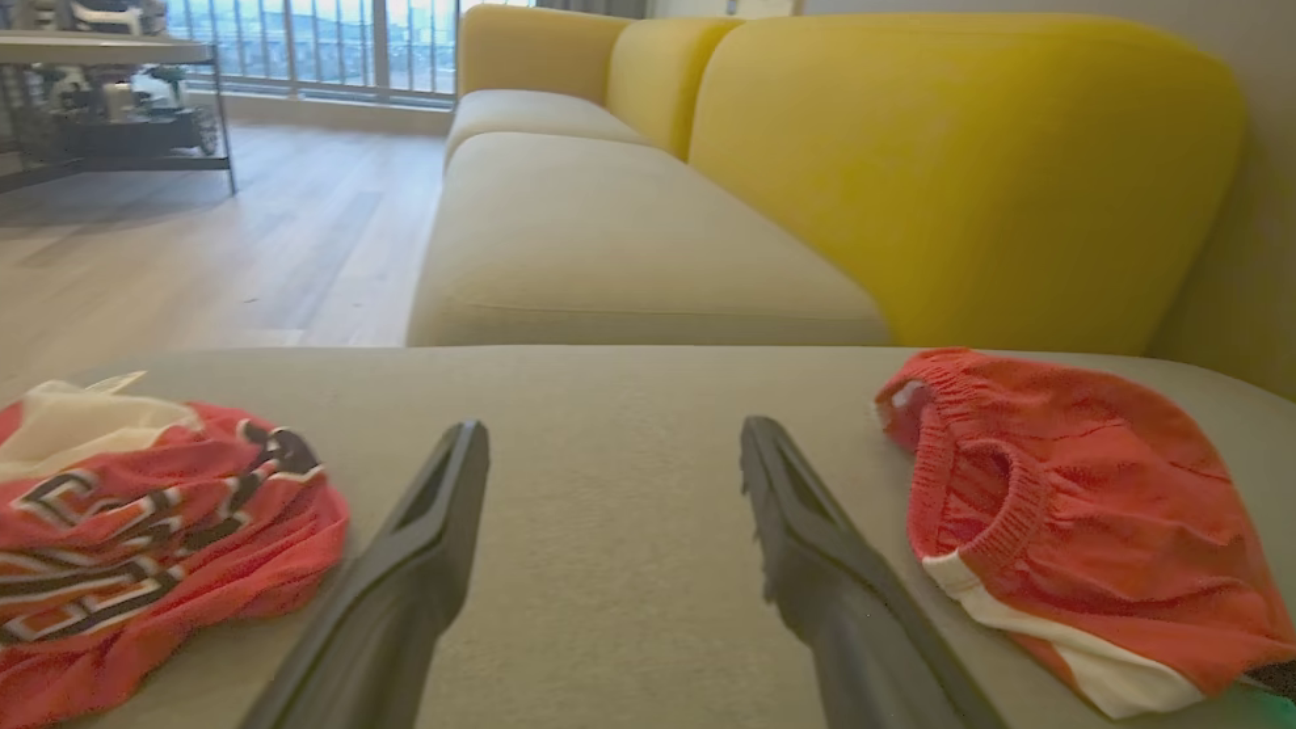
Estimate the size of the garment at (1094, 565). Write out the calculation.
Real span ≈ 16.5 cm
Endpoints: (1004, 359), (1158, 709)
Apparent span = sqrt((1158 - 1004)^2 + (709 - 359)^2) = 382 px
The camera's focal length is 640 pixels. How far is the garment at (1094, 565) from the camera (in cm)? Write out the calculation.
Distance from the camera = focal length * real span / apparent span = 640 * 16.5 / 382 = 27.6 cm
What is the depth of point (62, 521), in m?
0.207
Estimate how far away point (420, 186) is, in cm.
251.4
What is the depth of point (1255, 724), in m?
0.249
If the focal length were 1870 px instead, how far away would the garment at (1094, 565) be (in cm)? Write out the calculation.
Distance from the camera = focal length * real span / apparent span = 1870 * 16.5 / 382 = 80.8 cm
